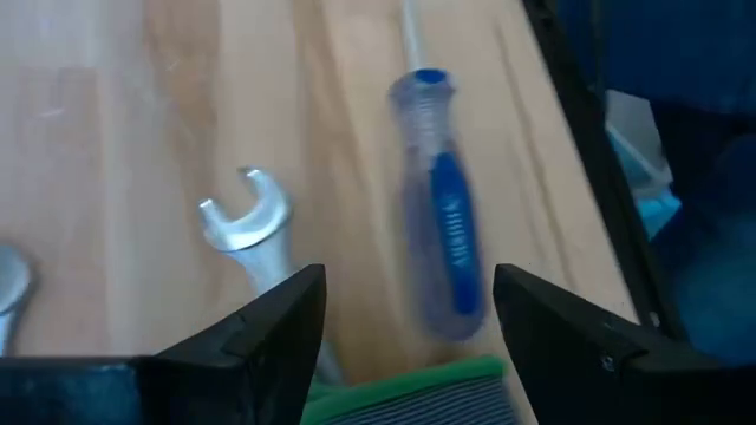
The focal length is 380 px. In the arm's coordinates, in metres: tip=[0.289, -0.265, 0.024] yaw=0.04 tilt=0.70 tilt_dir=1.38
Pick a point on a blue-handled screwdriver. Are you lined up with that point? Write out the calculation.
Blue-handled screwdriver: pixel (449, 247)
Spot straight below the gripper: (392, 295)
Error right in the image: about 0.015 m
Error up in the image: about 0.013 m
Image right, in the arm's axes = (cos(yaw), sin(yaw)) = (cos(0.04), sin(0.04)) = (0.999, 0.040)
Image up, in the arm's axes = (-sin(yaw), cos(yaw)) = (-0.040, 0.999)
Move = error right * image right + error up * image up = 0.015 * (0.999, 0.040) + 0.013 * (-0.040, 0.999) = (0.014, 0.014) m
New position = tip + move = (0.289, -0.265) + (0.014, 0.014) = (0.303, -0.251) m
Length of the move = sqrt(0.014^2 + 0.014^2) = 0.01980 m
Lined up (within 0.02 m)? 0.01980 < 0.02, so yes
